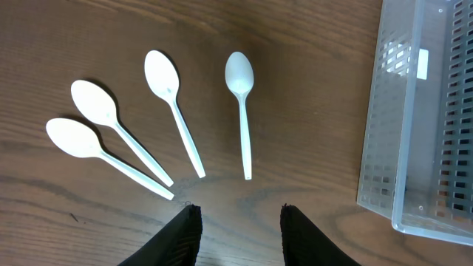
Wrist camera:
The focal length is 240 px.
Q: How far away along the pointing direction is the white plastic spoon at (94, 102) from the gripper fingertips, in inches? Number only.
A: 8.2
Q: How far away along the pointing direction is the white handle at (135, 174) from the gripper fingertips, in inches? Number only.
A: 6.7
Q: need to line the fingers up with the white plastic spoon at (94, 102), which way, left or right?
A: left
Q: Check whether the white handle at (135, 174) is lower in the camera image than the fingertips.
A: no
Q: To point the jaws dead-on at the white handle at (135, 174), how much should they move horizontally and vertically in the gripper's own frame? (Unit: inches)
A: left by 4.9, then down by 4.0
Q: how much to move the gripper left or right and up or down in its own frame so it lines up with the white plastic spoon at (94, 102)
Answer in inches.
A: left by 7.0, then down by 0.9
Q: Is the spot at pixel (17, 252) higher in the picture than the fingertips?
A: no
